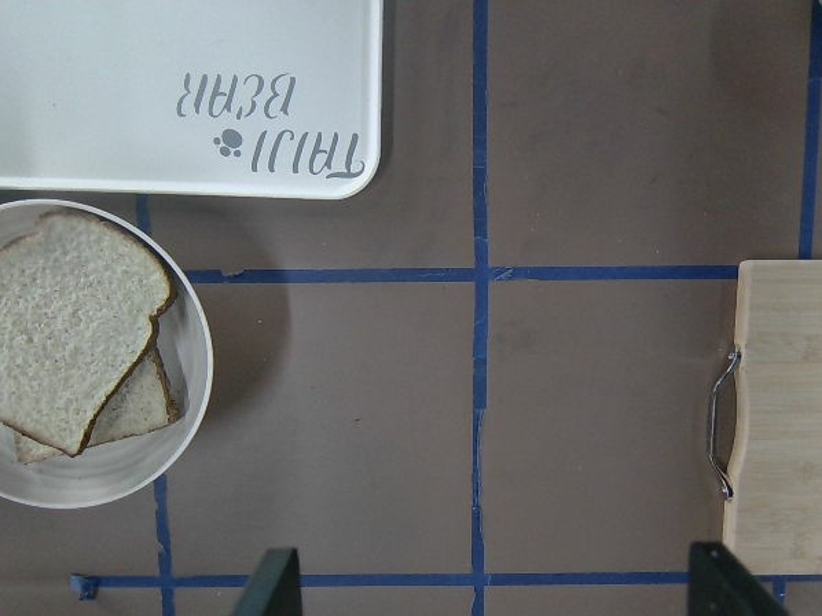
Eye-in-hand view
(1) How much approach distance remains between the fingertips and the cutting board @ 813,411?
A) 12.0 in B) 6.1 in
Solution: A)
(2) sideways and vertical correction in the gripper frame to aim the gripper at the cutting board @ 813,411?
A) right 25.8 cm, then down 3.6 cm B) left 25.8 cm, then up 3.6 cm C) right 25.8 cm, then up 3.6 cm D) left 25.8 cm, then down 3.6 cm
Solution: A)
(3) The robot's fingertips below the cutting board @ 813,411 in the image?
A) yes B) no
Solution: A)
